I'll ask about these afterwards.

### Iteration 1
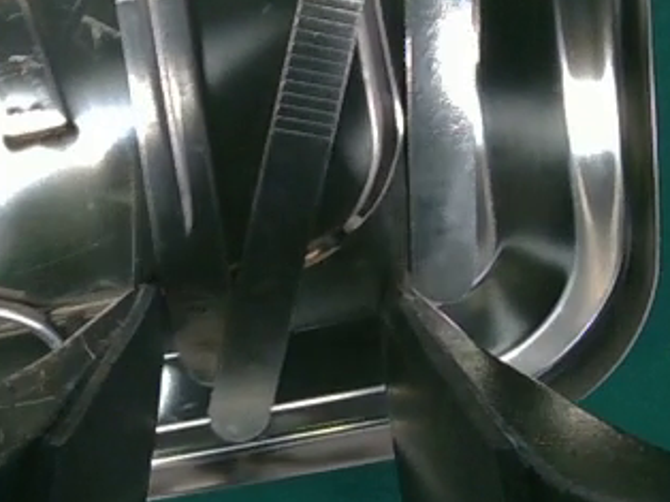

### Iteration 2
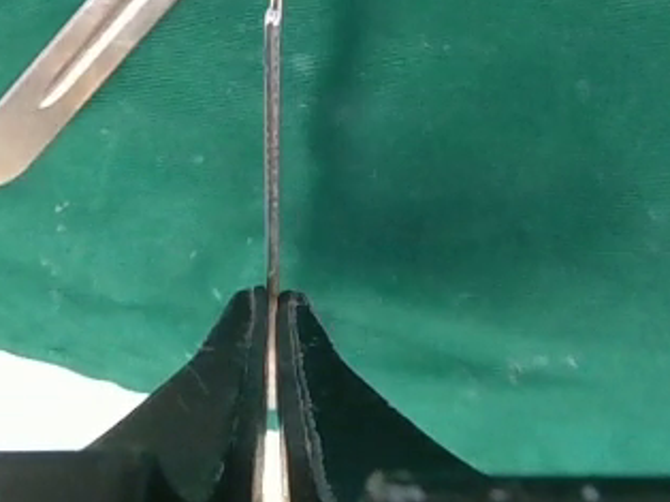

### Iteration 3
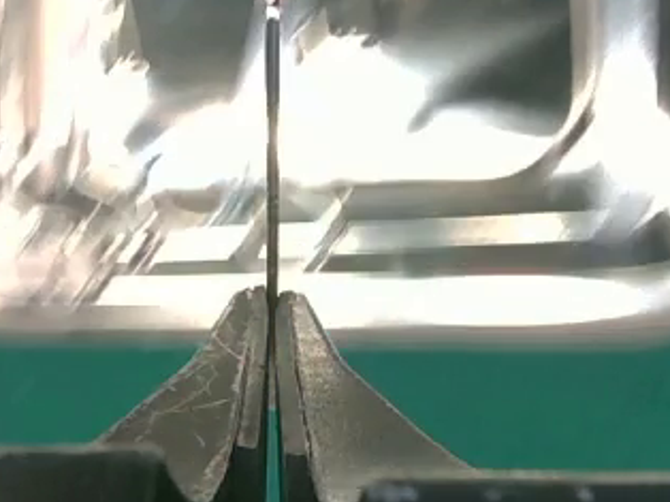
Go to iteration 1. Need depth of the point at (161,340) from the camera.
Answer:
It's 14.6 cm away.
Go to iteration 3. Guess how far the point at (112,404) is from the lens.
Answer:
Somewhere near 26.1 cm.

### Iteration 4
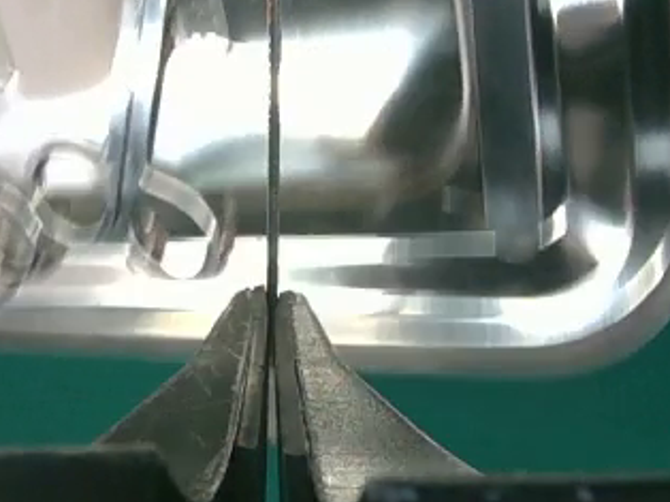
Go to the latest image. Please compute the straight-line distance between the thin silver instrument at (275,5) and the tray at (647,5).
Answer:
I'd say 6.9 cm.
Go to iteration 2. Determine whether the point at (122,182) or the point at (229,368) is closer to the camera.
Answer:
Closer: the point at (229,368)
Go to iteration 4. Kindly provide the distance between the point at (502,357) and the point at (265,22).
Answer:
I'd say 8.9 cm.
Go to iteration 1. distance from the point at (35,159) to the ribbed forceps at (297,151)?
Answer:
My estimate is 4.3 cm.
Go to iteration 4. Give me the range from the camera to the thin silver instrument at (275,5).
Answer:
Roughly 16.6 cm from the viewpoint.
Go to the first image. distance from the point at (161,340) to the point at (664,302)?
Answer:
Around 8.9 cm.
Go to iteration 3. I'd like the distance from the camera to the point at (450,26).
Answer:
Around 18.4 cm.
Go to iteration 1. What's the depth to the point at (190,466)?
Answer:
Estimated at 16.3 cm.
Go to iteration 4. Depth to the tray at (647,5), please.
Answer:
Its depth is about 14.6 cm.
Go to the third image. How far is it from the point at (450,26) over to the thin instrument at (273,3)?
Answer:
4.0 cm
